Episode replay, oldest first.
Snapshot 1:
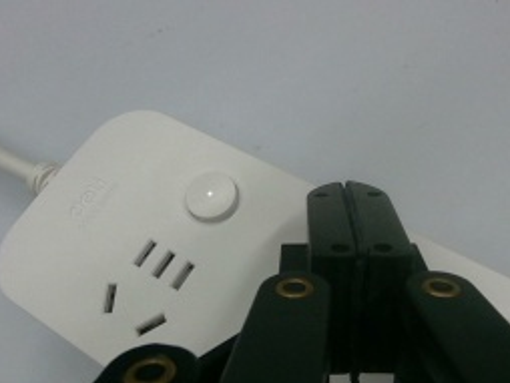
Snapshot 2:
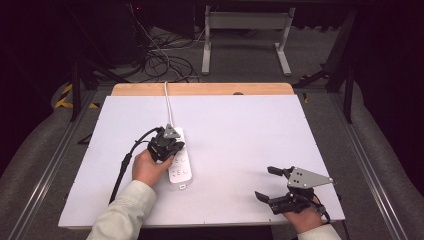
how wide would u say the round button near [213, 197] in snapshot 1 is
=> 0.6 inches
